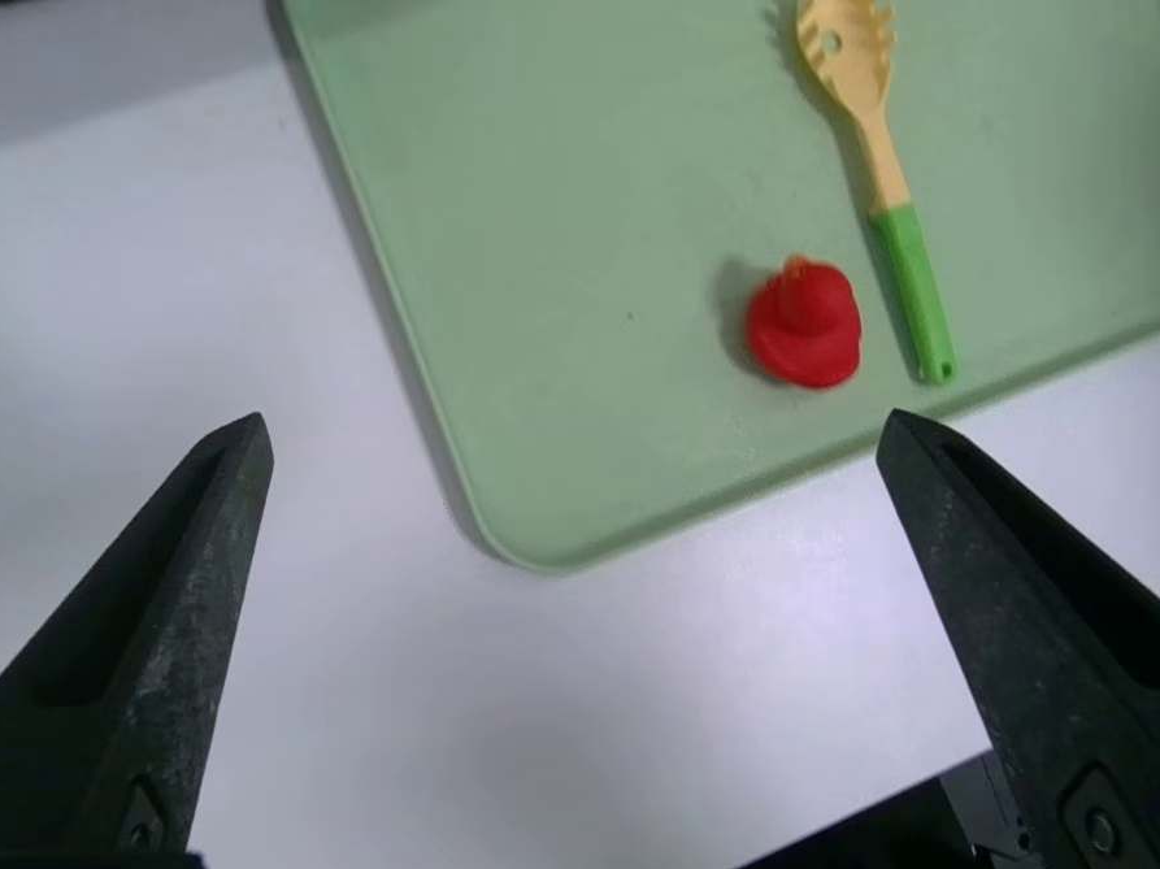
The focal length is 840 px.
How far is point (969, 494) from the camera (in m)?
0.102
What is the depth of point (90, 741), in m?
0.070
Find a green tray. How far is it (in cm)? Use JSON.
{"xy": [599, 160], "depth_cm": 33.9}
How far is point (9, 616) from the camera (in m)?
0.308
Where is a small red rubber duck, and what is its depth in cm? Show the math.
Location: (802, 316)
Edges: (804, 257), (804, 386)
Size in the image = 386 - 257 = 129 px
Physical size ~ 5.0 cm
Depth = focal length * physical size / size in the image = 840 * 5.0 / 129 = 32.6 cm
